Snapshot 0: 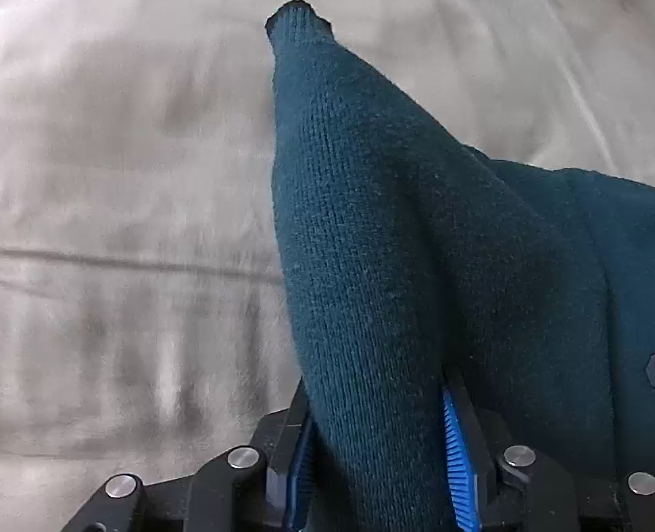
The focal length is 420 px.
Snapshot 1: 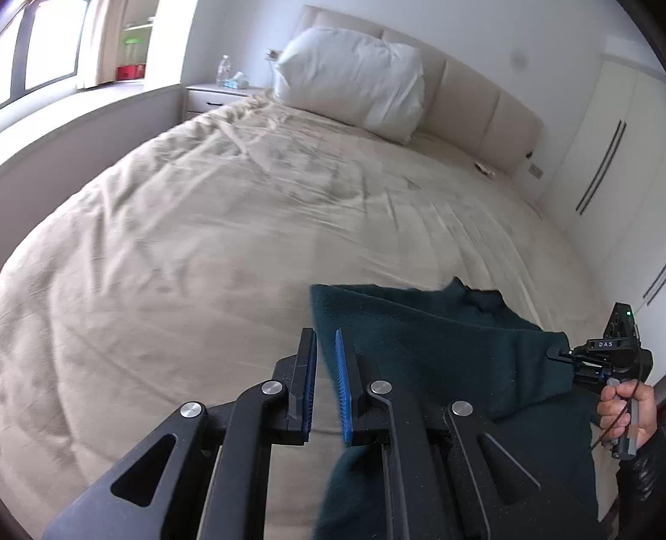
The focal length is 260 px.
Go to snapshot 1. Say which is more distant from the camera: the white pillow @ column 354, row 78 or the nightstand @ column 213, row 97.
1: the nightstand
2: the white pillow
1
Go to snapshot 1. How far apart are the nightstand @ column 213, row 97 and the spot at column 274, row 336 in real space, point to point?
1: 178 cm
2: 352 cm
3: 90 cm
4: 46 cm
1
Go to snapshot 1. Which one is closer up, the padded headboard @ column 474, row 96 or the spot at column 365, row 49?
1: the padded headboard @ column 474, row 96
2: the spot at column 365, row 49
2
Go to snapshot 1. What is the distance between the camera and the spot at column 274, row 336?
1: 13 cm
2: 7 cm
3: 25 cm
3
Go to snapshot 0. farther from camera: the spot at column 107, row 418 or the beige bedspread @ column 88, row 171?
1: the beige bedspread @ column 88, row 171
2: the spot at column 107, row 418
1
